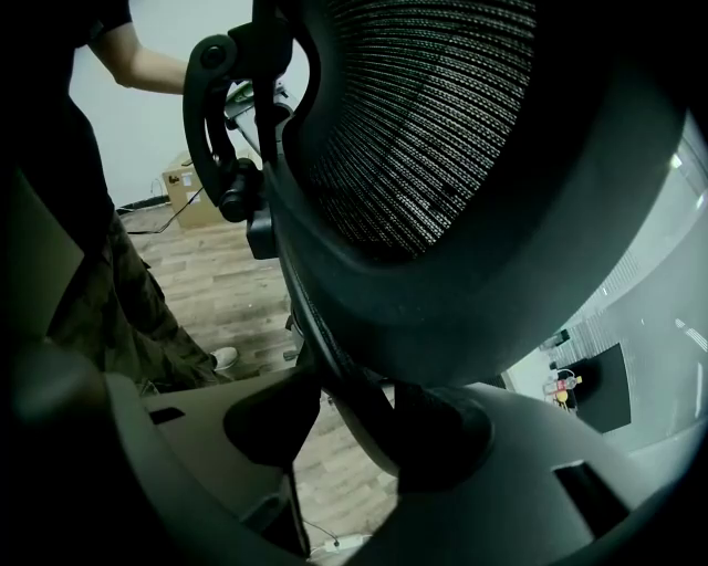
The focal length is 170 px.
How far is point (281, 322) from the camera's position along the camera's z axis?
101.7 cm

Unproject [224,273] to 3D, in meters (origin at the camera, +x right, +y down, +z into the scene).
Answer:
(-0.950, -0.071, 1.030)

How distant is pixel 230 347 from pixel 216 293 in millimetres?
397

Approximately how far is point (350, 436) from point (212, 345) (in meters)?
0.965

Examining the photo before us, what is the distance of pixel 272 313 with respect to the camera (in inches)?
40.35

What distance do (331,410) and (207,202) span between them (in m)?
1.795

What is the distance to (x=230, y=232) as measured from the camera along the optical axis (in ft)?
4.005

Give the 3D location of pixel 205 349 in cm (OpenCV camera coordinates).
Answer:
(-87.8, 39.0, 74.6)

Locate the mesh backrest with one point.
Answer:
(443, 166)

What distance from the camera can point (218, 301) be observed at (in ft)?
3.023

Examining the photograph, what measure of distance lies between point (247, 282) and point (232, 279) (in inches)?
4.39

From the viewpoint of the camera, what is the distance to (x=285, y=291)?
44.97 inches

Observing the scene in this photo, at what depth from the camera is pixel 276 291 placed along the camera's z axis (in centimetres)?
111.5

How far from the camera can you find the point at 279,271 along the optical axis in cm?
120.4

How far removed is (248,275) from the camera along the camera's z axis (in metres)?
1.093
